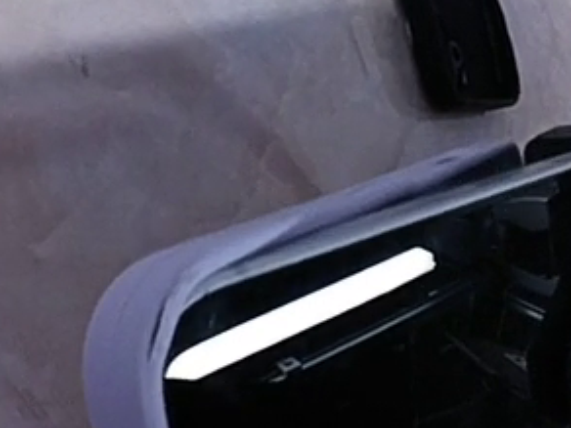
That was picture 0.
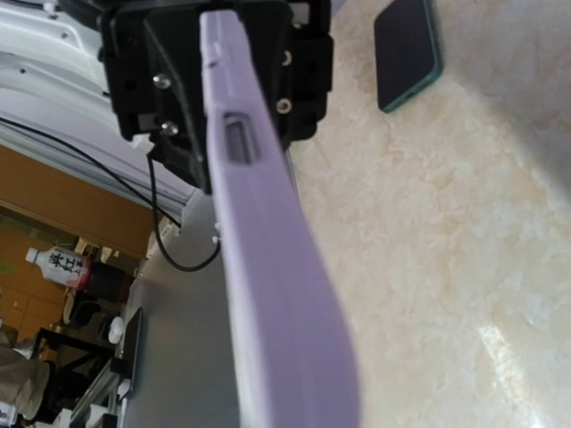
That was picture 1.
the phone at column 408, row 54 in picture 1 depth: 15.3 inches.
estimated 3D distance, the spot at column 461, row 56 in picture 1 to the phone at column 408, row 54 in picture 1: 2.4 inches.
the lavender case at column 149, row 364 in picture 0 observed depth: 2.7 inches.
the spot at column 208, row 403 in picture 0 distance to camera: 2.9 inches.
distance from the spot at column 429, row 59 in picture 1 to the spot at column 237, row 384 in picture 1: 13.6 inches.
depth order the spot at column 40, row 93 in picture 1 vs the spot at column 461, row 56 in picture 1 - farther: The spot at column 40, row 93 in picture 1.
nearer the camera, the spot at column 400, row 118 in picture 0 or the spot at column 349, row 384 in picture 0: The spot at column 349, row 384 in picture 0.
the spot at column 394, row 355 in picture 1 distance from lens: 11.2 inches.
